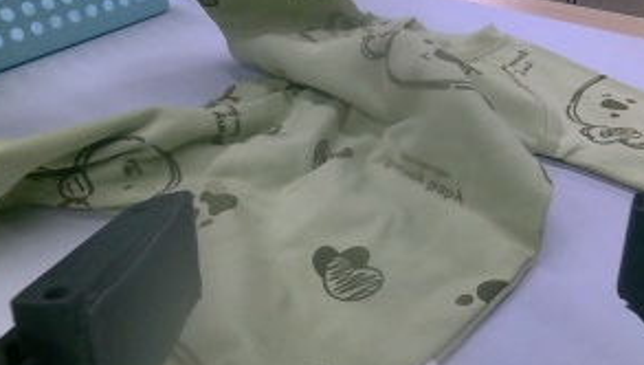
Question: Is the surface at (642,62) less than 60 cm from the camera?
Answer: Yes.

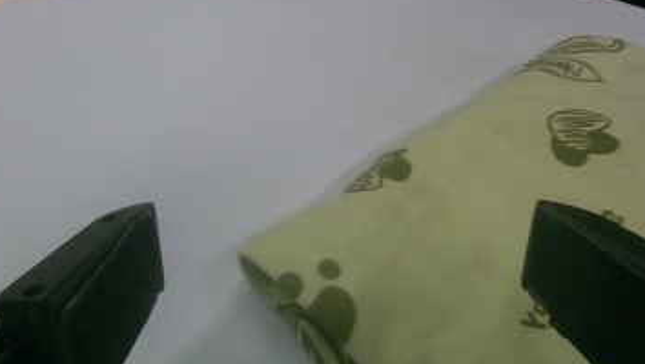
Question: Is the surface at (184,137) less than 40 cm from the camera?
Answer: Yes.

